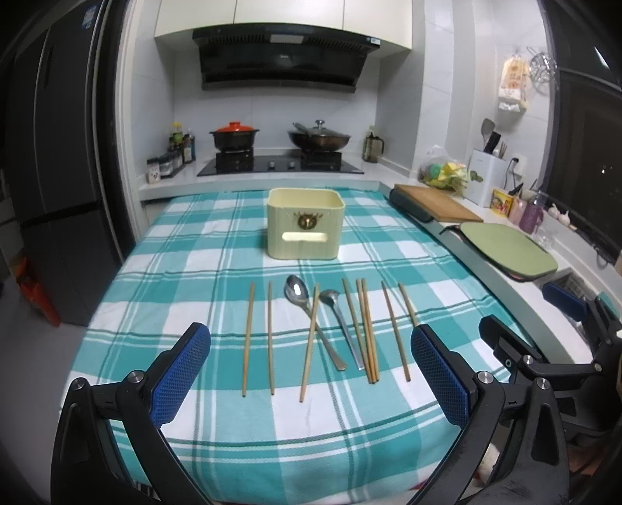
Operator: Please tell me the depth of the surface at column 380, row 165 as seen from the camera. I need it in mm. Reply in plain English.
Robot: The camera sees the surface at column 380, row 165 at a depth of 1302 mm.
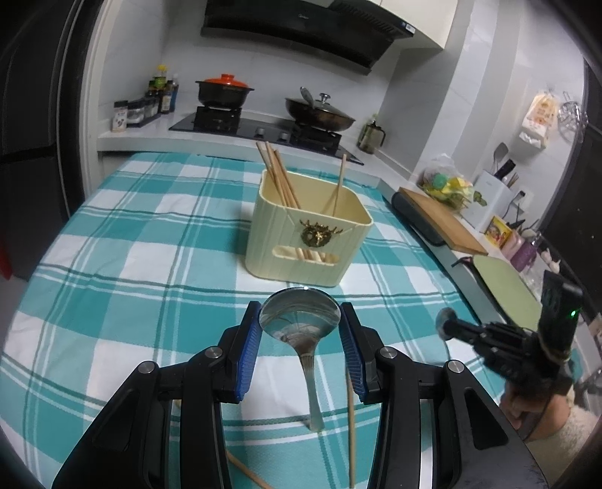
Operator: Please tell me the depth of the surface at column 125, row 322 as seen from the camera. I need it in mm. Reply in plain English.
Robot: The camera sees the surface at column 125, row 322 at a depth of 210 mm.
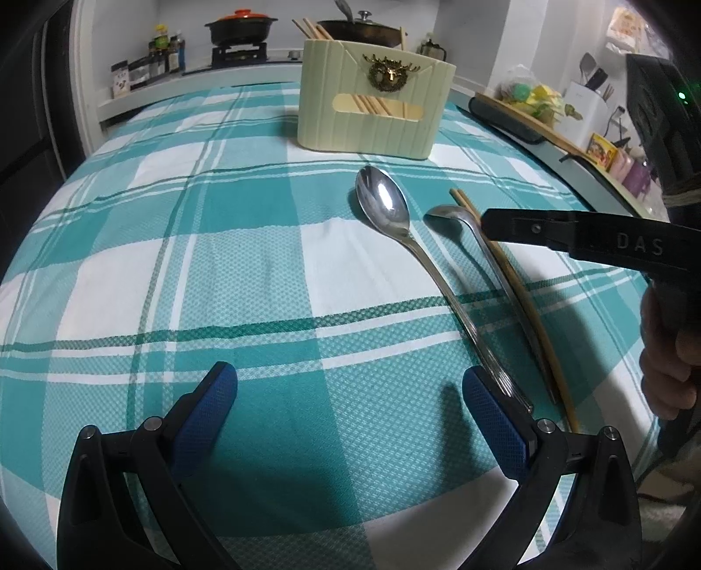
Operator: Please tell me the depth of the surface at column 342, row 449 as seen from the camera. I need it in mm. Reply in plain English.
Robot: The camera sees the surface at column 342, row 449 at a depth of 95 mm.
